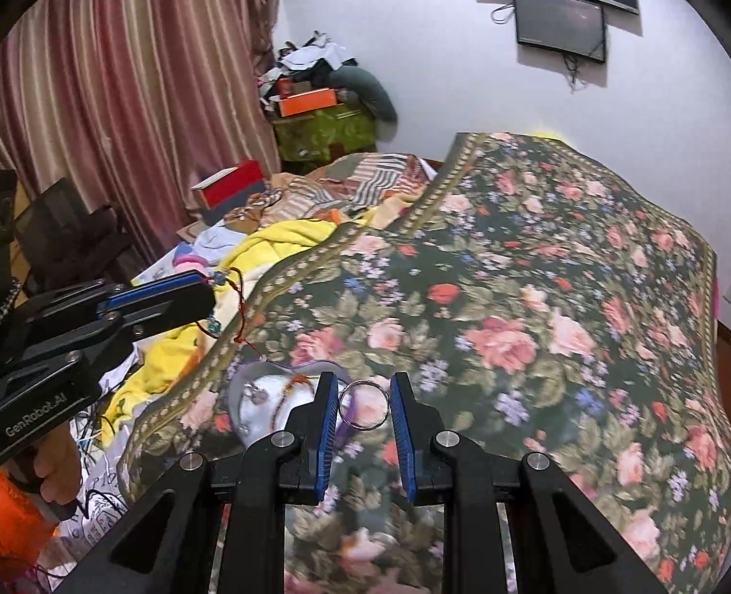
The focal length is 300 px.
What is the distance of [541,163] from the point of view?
1.804 feet

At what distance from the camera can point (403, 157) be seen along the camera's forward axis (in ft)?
3.249

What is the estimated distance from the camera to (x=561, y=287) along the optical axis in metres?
0.310

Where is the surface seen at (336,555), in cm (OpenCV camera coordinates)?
(-1.9, 17.8, 14.8)

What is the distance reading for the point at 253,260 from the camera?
472 mm

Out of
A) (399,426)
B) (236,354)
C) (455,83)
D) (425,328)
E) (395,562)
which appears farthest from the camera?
(455,83)

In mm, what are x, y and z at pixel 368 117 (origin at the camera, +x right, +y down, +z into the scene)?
(22, -1044, 1519)

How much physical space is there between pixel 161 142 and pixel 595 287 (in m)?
1.843

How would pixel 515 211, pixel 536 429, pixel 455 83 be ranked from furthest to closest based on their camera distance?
pixel 455 83
pixel 515 211
pixel 536 429

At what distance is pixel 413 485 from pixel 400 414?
0.100ft

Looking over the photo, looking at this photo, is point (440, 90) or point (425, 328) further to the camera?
point (440, 90)

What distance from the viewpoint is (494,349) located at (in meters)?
0.231

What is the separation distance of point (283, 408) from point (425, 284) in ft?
0.599

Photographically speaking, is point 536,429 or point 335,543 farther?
point 536,429

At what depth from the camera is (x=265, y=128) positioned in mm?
1510

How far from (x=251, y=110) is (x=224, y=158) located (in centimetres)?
33.7

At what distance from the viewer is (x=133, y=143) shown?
1.052 m

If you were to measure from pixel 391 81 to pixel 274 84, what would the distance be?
0.671 metres

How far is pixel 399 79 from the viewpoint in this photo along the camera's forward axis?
1312 millimetres

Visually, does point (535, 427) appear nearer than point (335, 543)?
No

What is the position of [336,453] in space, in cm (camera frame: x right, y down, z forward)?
(-2.2, 12.1, 20.8)

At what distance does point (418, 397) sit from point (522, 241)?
374mm

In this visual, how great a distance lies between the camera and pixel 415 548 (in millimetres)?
149
